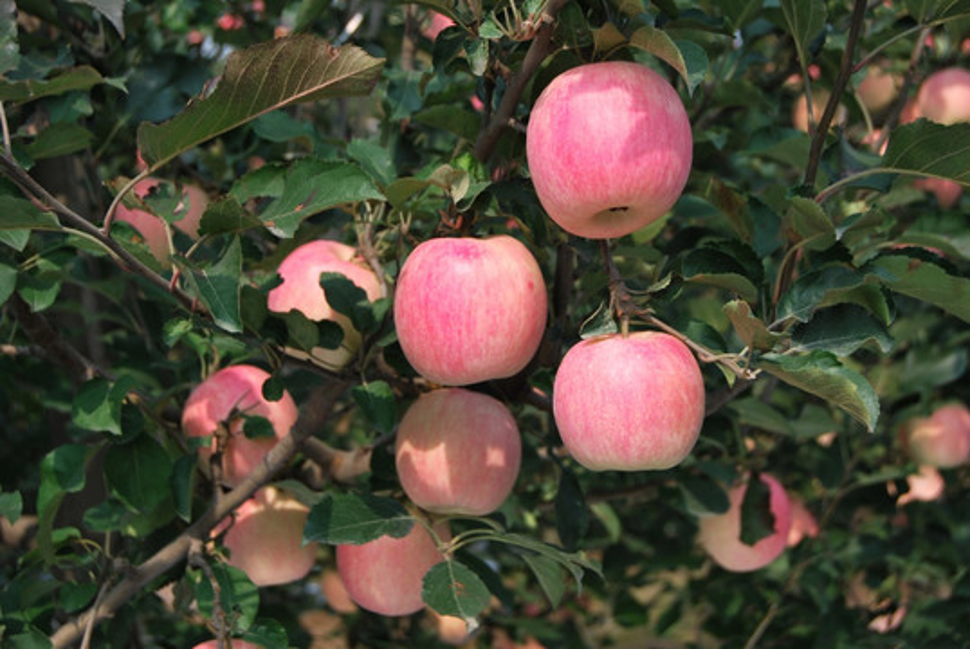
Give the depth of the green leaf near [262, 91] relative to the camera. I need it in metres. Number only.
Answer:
0.684
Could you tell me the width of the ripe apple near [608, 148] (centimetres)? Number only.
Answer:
7.9
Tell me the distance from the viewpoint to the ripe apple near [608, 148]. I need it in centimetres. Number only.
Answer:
67.0
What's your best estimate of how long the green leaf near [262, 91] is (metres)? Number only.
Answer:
0.109
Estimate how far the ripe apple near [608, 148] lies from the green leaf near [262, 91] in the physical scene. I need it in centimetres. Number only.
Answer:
15.8
